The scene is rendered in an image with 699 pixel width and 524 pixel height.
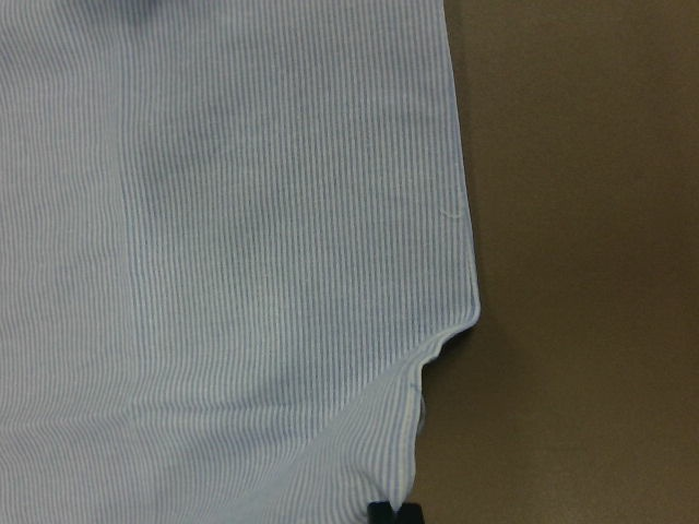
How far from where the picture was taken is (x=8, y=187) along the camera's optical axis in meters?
0.245

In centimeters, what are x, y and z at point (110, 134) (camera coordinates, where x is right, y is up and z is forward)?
(-11.2, 5.9, 23.7)

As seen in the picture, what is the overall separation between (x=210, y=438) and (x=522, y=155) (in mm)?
187

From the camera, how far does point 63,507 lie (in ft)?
0.802

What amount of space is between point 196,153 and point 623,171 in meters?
0.184

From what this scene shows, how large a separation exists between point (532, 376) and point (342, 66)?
0.156 metres

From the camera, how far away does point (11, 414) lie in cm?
24.6

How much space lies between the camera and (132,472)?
0.238m

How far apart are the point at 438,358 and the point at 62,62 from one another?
0.728 feet

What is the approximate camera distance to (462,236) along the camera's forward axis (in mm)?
215

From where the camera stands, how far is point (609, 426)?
21.0 cm

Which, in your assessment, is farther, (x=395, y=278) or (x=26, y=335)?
(x=26, y=335)

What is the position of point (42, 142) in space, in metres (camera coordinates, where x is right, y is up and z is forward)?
(-0.148, 0.057, 0.242)

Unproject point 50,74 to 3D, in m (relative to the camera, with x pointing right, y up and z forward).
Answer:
(-0.143, 0.088, 0.239)

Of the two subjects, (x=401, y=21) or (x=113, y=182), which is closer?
(x=401, y=21)

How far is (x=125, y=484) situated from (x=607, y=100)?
27.5 centimetres

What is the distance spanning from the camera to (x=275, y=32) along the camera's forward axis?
0.223m

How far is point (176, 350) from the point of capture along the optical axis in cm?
23.5

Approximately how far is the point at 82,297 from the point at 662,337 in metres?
0.258

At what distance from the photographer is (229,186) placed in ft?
0.750

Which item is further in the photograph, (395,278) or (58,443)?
(58,443)
